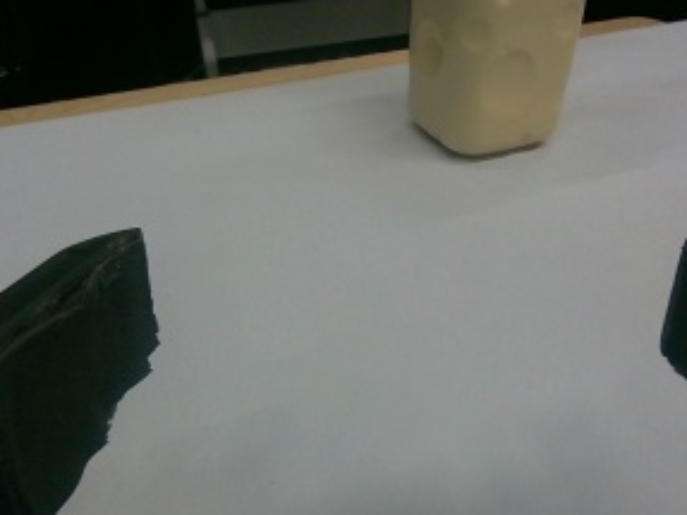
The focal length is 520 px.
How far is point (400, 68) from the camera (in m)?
0.477
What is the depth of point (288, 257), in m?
0.254
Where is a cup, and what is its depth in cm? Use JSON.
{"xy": [496, 46], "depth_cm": 28.4}
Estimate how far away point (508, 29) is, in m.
0.281
